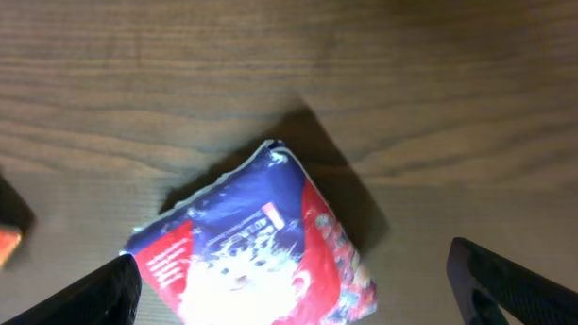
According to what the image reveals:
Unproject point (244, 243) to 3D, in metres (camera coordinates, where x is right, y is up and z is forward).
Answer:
(-0.026, -0.048, 0.181)

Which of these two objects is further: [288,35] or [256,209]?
[288,35]

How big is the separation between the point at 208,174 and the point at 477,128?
0.662 ft

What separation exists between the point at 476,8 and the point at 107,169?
0.296m

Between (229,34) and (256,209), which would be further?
(229,34)

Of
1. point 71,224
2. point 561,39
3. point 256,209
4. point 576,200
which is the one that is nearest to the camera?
point 256,209

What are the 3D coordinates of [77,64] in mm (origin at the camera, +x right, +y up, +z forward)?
(-160, 74, 227)

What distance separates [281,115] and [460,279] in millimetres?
163

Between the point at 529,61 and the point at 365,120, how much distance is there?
11.6 cm

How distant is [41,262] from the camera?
266 mm

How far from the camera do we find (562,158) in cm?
22.1

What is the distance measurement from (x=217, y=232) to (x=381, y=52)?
0.533ft

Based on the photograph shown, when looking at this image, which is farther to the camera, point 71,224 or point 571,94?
point 71,224

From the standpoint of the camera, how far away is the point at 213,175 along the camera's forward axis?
0.784 feet

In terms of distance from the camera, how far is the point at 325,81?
0.720ft

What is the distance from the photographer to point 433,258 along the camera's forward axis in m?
0.243

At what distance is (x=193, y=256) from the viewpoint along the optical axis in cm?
18.3

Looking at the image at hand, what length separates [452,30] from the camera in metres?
0.208

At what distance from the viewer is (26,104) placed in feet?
0.774

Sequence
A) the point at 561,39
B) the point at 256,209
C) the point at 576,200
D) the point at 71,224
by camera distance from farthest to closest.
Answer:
the point at 71,224 > the point at 576,200 > the point at 561,39 > the point at 256,209

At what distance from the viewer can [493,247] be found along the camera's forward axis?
0.782 ft

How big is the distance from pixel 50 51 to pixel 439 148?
300 mm

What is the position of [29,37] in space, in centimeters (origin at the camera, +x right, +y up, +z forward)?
(-19.6, 9.5, 22.5)
